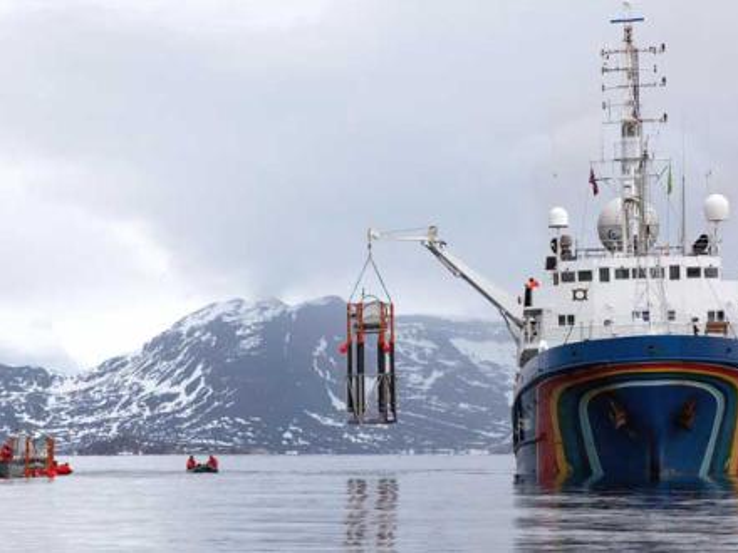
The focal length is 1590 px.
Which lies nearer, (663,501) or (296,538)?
(296,538)

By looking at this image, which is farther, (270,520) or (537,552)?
(270,520)

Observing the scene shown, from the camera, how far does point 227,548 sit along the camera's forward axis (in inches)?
1977

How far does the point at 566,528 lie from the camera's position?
183 feet

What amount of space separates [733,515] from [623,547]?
16515 millimetres

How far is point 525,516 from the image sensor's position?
64.1 metres

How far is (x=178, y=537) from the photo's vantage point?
57.0 metres

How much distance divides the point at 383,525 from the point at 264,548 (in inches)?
488

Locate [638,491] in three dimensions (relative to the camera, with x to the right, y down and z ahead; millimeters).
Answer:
(13157, 10534, 77889)

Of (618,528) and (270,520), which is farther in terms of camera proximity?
(270,520)

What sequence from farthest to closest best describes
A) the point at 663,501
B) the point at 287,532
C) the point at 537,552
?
the point at 663,501 → the point at 287,532 → the point at 537,552

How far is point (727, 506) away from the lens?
6777 centimetres

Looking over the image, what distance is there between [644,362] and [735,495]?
801 centimetres

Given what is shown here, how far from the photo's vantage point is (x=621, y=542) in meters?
49.9

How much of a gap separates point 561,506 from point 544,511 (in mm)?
2453

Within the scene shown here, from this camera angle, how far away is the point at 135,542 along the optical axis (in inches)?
2135

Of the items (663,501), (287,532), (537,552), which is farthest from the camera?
(663,501)

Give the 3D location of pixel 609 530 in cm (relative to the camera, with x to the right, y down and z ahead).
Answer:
(825, 871, 5463)

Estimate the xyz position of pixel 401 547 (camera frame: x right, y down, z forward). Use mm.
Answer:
(1012, 8383, 49314)

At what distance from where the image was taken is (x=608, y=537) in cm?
5188

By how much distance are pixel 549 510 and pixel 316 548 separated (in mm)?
20247

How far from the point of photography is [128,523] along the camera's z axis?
65.8m

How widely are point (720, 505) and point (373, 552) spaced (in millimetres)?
26022
